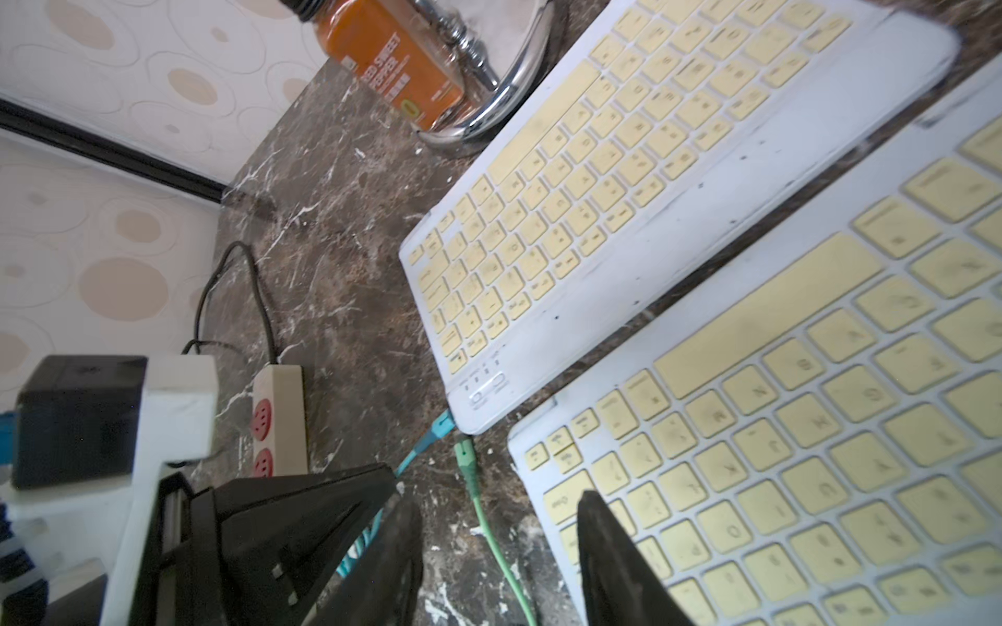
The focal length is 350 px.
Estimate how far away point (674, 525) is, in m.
0.145
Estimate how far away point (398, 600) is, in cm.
7.6
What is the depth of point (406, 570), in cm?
8.4
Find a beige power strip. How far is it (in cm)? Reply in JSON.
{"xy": [279, 416], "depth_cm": 33.2}
